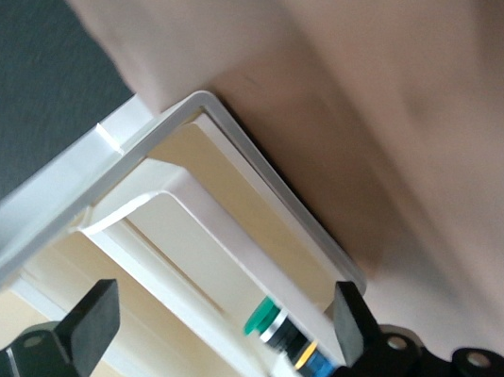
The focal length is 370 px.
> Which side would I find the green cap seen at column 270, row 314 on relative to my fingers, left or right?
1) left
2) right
2
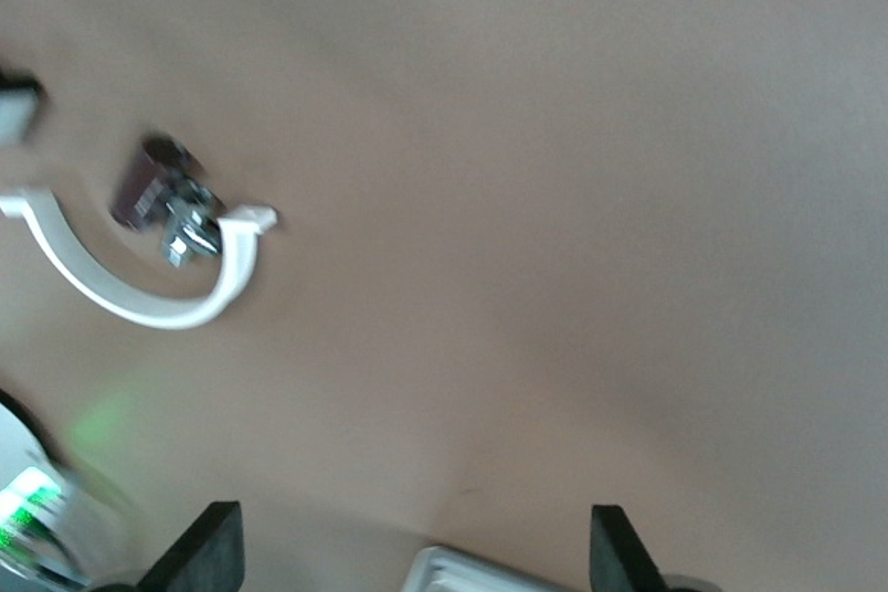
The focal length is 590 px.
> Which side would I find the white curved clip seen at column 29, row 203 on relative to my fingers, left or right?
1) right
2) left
2
